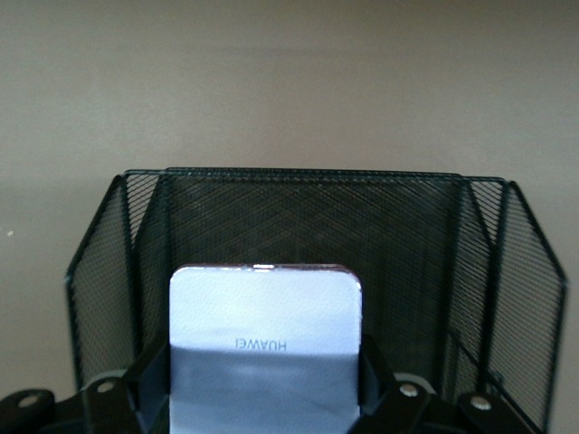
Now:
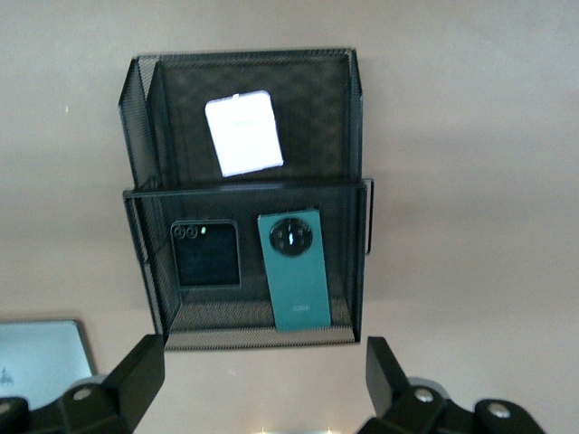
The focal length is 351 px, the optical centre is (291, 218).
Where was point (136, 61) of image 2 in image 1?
[123, 178]
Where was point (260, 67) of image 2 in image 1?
[324, 188]
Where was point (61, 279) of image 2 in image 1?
out of view
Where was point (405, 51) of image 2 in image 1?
[552, 178]
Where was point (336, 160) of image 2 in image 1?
[434, 335]
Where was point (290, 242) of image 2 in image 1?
out of view
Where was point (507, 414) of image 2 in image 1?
on the gripper
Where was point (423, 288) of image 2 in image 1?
out of view
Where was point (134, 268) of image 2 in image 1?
out of view
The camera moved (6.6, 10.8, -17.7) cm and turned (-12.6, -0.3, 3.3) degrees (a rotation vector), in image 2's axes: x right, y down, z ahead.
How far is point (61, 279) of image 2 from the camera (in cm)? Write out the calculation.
Same point in image 1: out of view, so can't triangulate
Depth ≈ 55.6 cm
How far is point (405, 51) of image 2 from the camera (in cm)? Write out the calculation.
Same point in image 1: (552, 178)
Lens distortion: small
Without the rotation = (552, 178) rotated by (12.6, 0.3, -3.3) degrees = (565, 80)
Disparity in x = 565 - 405 = 160 px
Pixels from centre = 565 - 291 = 274 px
Depth = (focal length · move right - pixels from centre · move ahead) / disparity = (351 · 6.6 - 274 · (-17.7)) / 160 = (2316.6 - (-4849.8)) / 160 = 7166.4 / 160 = 44.8 cm
